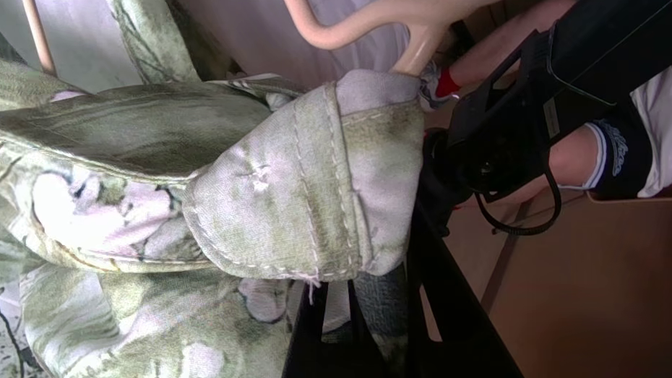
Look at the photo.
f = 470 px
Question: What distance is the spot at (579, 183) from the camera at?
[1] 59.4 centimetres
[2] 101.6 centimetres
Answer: 2

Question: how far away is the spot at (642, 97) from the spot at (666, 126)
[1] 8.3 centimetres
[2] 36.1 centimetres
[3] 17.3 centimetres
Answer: 1

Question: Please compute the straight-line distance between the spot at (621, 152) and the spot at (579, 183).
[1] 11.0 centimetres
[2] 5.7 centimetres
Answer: 1

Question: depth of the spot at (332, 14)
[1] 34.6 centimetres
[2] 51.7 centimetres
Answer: 2

